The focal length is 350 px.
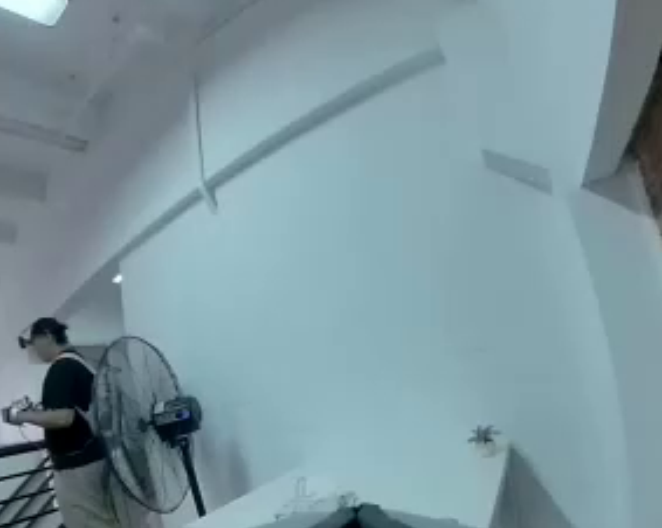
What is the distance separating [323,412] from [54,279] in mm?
2971

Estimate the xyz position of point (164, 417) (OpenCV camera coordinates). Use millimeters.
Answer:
(-684, 593, 1283)

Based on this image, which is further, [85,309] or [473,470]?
[85,309]

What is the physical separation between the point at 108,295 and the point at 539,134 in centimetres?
283.3

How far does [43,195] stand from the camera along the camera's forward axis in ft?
10.804

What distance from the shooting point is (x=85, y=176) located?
2661 mm

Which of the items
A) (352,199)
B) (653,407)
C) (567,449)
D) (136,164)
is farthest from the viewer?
(136,164)

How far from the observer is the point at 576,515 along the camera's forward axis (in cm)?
72.6

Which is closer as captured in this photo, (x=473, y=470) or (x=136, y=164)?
(x=473, y=470)

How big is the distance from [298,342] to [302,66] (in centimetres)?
117.7

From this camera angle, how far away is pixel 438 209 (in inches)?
44.97

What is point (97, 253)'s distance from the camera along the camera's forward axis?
233.6cm

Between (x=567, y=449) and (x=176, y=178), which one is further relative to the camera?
(x=176, y=178)

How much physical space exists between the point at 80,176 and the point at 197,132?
1.669 metres

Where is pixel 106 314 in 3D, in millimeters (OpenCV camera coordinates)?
(-1893, 361, 2734)

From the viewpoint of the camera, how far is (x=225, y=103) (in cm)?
174.6

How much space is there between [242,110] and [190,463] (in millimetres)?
1608

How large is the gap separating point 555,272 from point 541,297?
8.6 cm

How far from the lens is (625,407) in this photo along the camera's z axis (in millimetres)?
638

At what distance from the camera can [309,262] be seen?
1384 mm

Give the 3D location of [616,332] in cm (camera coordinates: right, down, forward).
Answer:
(68.5, 14.1, 68.7)

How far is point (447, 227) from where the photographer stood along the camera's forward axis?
1115mm

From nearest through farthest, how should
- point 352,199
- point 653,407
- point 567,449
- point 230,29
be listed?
point 653,407 < point 567,449 < point 352,199 < point 230,29
